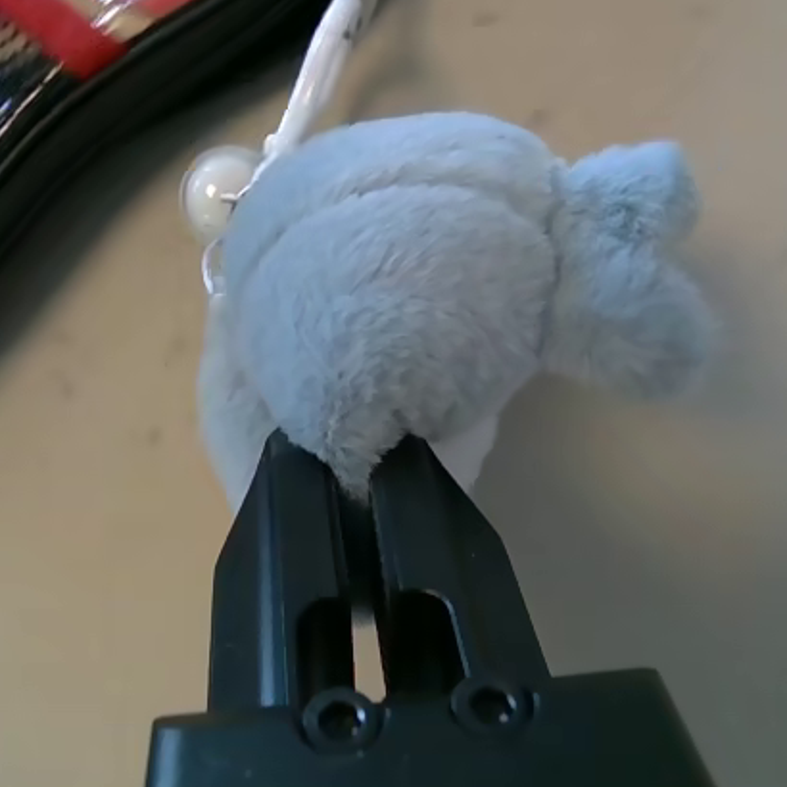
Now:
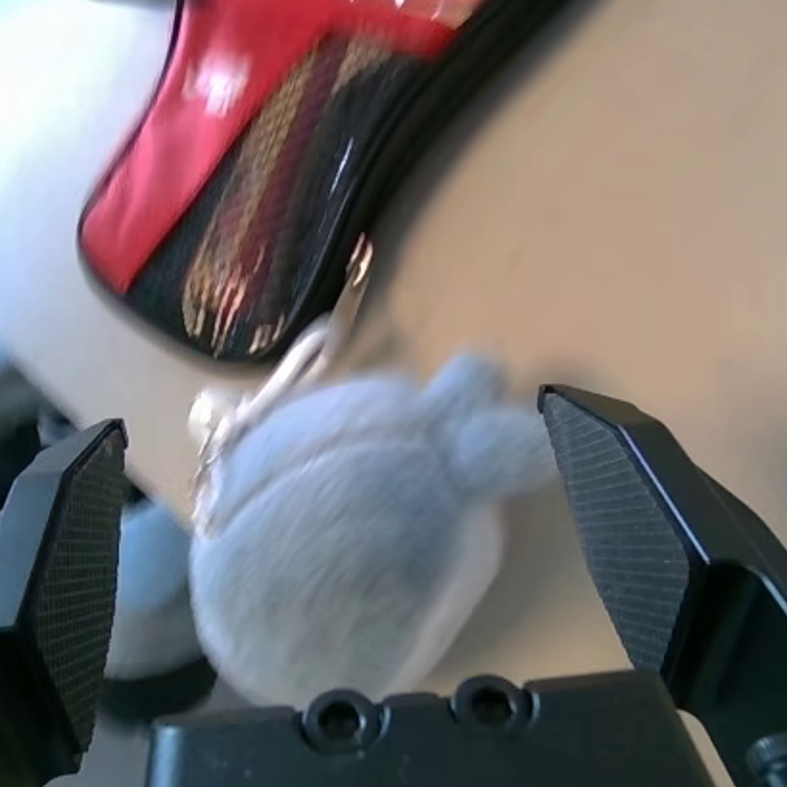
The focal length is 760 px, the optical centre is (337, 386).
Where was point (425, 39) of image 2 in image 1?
[88, 45]
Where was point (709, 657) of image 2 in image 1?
on the gripper
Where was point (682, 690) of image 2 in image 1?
on the gripper
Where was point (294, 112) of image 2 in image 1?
out of view
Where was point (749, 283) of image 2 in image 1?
hidden
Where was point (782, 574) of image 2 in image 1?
on the gripper
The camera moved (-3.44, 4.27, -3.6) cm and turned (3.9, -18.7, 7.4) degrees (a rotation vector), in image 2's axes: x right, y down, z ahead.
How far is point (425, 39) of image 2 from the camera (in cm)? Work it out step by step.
Same point in image 1: (88, 45)
Lens distortion: small
With the camera's turn undone = (88, 45) rotated by (-3.9, 18.7, -7.4) degrees = (312, 139)
Disparity in x = 312 - 425 = -113 px
Pixels from centre = 312 - 337 = -25 px
Depth = (focal length × move right - pixels from centre × move ahead) / disparity = (760 × (-3.44) - (-25) × (-3.6)) / (-113) = (-2614.4 - 90) / (-113) = -2704.4 / (-113) = 23.9 cm
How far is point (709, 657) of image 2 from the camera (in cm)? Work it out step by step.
Same point in image 1: it moves with the camera, so can't triangulate
Depth ≈ 9.0 cm
